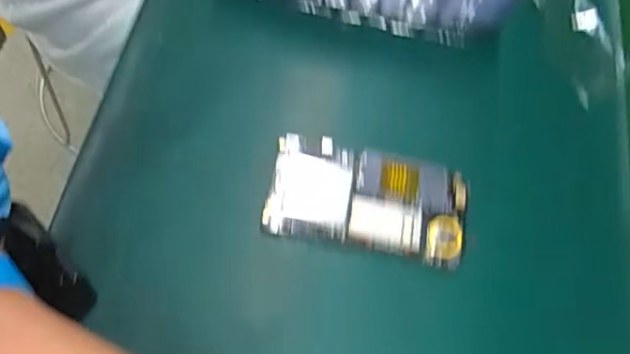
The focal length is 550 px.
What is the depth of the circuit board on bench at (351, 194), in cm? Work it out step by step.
Opposite edges: (272, 180), (466, 218)
Real size: about 12.6 cm
Size in the image = sqrt((466 - 272)^2 + (218 - 180)^2) = 198 px
Depth = focal length * real size / size in the image = 550 * 12.6 / 198 = 35.0 cm
